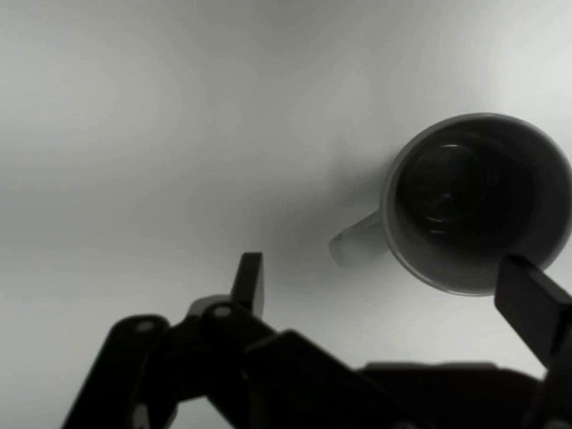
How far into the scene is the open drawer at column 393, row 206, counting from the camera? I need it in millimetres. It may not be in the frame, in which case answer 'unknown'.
unknown
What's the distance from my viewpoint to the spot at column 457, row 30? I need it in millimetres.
Looks like 298 millimeters.
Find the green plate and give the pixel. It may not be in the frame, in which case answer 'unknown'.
unknown
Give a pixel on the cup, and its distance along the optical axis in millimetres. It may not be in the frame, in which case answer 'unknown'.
column 479, row 202, 308 millimeters
